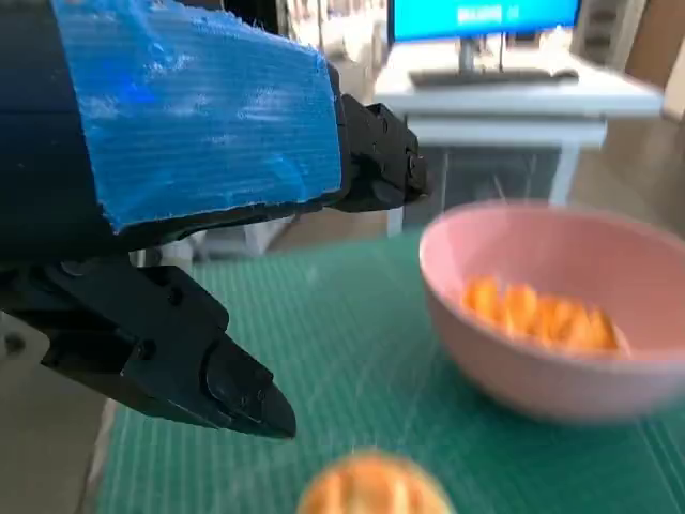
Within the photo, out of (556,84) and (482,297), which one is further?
(556,84)

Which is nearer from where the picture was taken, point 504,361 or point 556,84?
point 504,361

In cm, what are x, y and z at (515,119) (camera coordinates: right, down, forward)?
(45.3, -36.5, 108.7)

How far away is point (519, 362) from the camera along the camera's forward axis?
22.2cm

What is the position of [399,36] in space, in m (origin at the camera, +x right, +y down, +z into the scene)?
(0.152, -0.577, 1.081)

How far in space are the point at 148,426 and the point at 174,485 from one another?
0.05 m

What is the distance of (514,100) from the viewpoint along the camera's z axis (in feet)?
3.40

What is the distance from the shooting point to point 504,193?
4.063 feet

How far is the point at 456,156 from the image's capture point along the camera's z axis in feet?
3.90

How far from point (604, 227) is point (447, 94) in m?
0.81

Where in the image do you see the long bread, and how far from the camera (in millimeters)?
(541, 315), 279 millimeters

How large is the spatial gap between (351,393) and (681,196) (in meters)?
2.63

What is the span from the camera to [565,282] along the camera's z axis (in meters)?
0.35

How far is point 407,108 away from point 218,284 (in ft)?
2.61

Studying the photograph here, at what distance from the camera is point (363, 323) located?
0.38 metres

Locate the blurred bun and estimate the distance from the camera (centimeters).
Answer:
[374,487], 20.2 centimeters

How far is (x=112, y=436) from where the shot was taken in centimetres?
27.9

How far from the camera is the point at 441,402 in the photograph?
30.2cm
